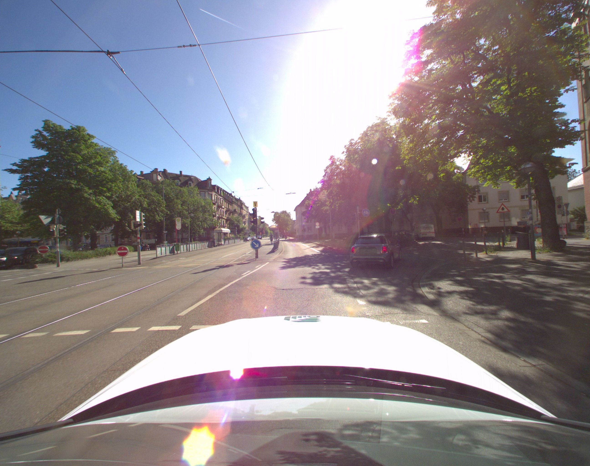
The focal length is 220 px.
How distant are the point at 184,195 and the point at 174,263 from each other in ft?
112

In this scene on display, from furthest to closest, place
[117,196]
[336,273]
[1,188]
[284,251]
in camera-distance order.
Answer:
[1,188], [117,196], [284,251], [336,273]

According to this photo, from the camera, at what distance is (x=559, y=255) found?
9.10 meters

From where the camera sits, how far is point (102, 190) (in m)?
22.6

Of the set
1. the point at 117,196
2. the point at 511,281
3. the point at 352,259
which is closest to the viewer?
the point at 511,281

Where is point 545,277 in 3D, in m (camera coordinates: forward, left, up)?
(5.84, -6.51, -1.20)

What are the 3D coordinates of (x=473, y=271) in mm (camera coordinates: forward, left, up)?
(7296, -5751, -1309)

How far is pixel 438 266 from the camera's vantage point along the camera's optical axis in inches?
348

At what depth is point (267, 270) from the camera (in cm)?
953

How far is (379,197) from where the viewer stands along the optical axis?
21479 mm

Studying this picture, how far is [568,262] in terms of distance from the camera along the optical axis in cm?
742

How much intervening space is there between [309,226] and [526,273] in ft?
207

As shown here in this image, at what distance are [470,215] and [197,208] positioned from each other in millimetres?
48629

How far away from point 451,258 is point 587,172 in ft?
52.3

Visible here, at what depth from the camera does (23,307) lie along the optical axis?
17.4 feet

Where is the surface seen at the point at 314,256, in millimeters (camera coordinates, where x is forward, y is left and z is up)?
(14625, -994, -1645)

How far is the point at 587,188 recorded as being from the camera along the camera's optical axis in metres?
16.4

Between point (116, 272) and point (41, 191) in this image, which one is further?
point (41, 191)

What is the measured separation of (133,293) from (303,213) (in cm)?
5756

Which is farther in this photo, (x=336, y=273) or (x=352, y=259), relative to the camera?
(x=352, y=259)

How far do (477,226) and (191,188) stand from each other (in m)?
53.8

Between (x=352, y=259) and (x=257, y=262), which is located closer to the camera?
(x=352, y=259)

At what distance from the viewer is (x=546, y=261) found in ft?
26.1
